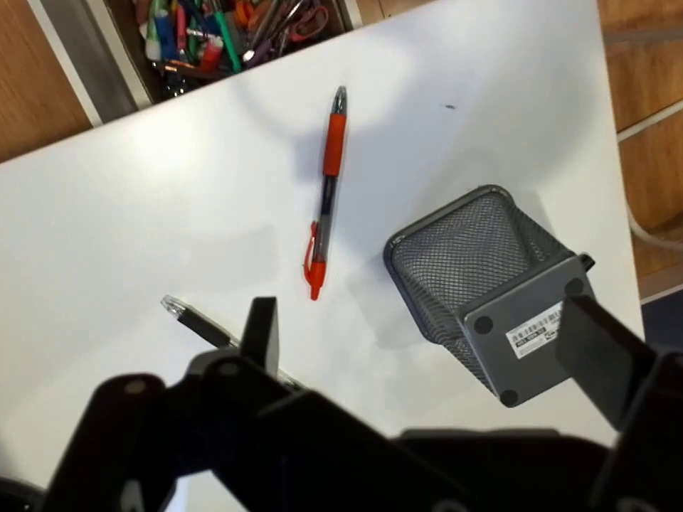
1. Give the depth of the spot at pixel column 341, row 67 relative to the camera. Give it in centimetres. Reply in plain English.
In camera coordinates, the spot at pixel column 341, row 67 has a depth of 32 centimetres.
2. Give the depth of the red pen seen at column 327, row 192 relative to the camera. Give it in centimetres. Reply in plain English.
In camera coordinates, the red pen seen at column 327, row 192 has a depth of 34 centimetres.
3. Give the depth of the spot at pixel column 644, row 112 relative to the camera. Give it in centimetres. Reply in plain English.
In camera coordinates, the spot at pixel column 644, row 112 has a depth of 116 centimetres.
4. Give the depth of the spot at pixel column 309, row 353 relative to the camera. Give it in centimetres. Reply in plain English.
In camera coordinates, the spot at pixel column 309, row 353 has a depth of 38 centimetres.
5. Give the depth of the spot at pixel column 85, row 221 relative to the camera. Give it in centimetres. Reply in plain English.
In camera coordinates, the spot at pixel column 85, row 221 has a depth of 33 centimetres.
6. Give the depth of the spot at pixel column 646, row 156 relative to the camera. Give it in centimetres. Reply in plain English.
In camera coordinates, the spot at pixel column 646, row 156 has a depth of 119 centimetres.
